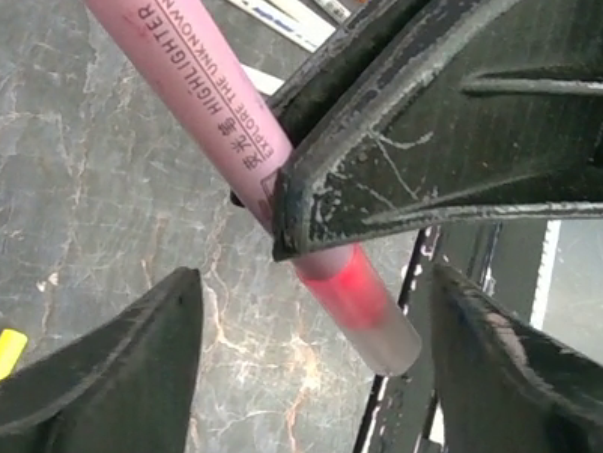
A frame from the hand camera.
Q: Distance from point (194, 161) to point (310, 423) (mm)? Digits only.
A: 177
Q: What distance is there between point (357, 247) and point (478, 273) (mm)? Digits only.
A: 403
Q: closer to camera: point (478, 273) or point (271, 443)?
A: point (271, 443)
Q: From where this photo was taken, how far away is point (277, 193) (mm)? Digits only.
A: 97
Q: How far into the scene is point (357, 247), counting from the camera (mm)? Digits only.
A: 116
